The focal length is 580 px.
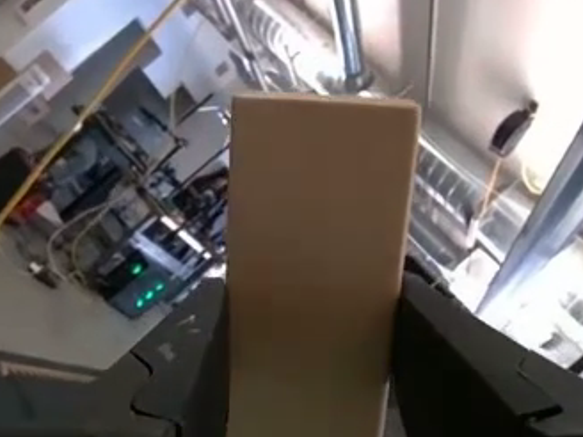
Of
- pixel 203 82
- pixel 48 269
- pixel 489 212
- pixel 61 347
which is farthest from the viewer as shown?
pixel 203 82

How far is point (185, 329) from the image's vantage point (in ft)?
0.27

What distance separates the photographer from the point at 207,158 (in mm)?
4877

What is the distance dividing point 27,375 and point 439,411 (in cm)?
294.6

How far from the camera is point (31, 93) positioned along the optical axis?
365.7 cm

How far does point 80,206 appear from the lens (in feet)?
14.16

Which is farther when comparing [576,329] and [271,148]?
[576,329]

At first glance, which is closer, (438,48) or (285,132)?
(285,132)

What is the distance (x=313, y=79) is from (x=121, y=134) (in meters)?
1.69

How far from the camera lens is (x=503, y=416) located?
65 millimetres

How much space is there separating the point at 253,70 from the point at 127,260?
211.7 cm

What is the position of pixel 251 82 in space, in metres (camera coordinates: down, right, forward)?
(-1.265, -0.382, 5.338)

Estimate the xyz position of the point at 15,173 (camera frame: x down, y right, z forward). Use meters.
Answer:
(-0.311, -1.903, 3.814)

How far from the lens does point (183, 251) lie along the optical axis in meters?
4.85

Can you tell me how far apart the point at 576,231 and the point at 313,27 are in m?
2.80

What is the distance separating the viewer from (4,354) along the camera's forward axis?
2.59 m

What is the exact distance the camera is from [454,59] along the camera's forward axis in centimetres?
386.3

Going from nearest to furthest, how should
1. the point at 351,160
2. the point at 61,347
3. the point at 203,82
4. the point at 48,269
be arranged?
the point at 351,160 < the point at 61,347 < the point at 48,269 < the point at 203,82

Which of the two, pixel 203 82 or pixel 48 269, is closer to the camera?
pixel 48 269

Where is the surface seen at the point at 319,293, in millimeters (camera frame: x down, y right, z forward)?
(13, 4, 98)

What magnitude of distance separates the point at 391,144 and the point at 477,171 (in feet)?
14.07

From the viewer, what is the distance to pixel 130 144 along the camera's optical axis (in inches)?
169.35

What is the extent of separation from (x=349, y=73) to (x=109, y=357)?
2.73 metres
